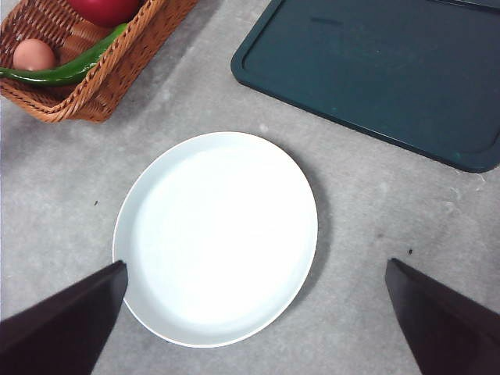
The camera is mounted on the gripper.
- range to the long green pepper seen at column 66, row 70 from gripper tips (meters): 0.384
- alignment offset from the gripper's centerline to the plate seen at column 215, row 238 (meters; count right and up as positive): [-0.037, -0.084]
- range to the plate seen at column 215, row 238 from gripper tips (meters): 0.194
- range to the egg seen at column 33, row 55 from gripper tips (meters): 0.434
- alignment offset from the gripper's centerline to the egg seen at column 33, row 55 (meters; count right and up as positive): [-0.262, 0.066]
